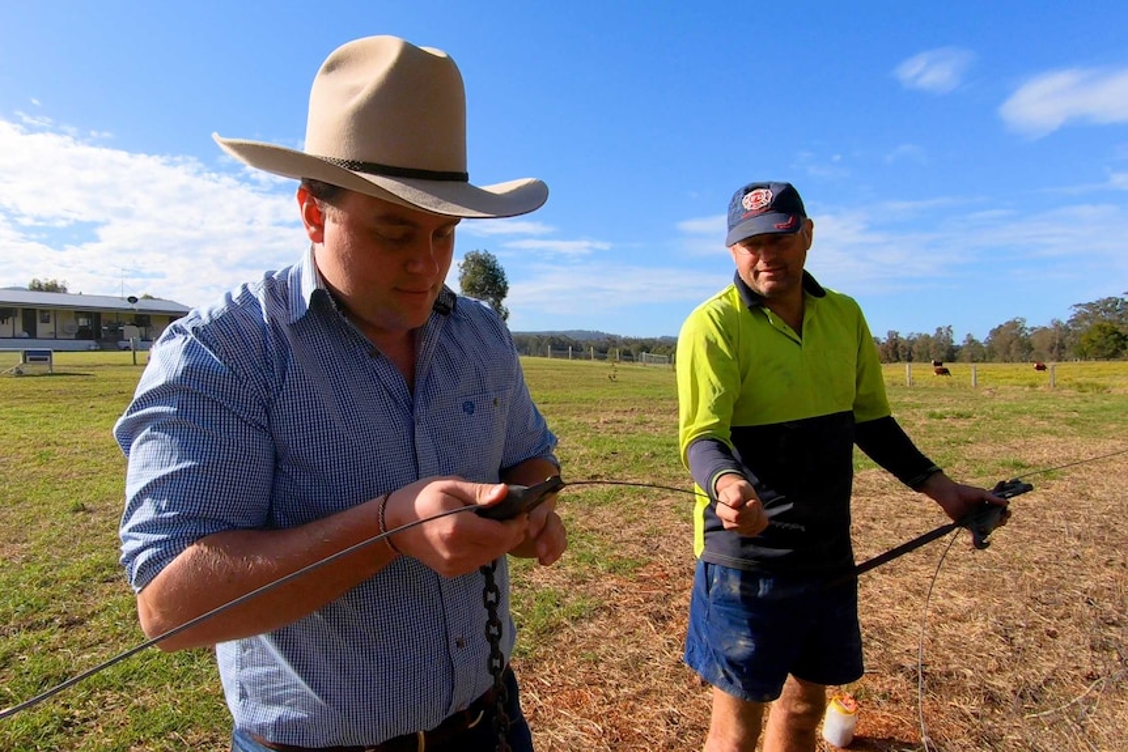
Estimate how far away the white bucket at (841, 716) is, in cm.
326.4
